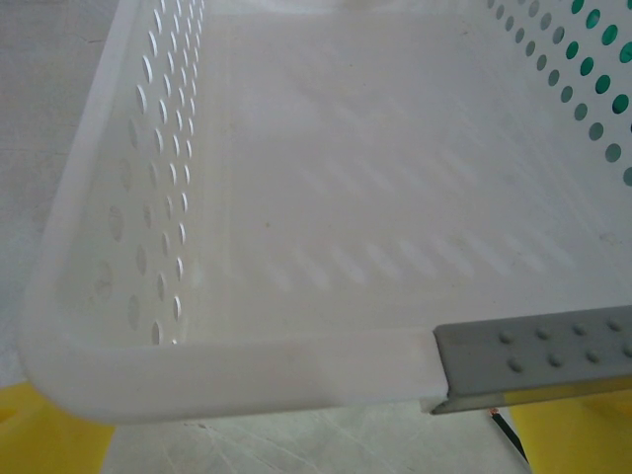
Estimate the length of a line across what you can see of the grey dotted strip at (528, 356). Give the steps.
Actual span ≈ 1.4 cm
Opposite edges: (524, 317), (533, 402)
Apparent span = √((533 − 524)² + (402 − 317)²) = 85 px
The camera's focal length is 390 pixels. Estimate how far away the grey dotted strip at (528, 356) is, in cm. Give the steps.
Depth = focal length × actual span ÷ apparent span = 390 × 1.4 ÷ 85 = 6.4 cm
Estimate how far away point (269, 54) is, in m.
0.244
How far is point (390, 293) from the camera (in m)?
0.153
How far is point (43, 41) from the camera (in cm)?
25.1
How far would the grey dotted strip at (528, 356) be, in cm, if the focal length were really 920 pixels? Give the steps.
Depth = focal length × actual span ÷ apparent span = 920 × 1.4 ÷ 85 = 15.2 cm
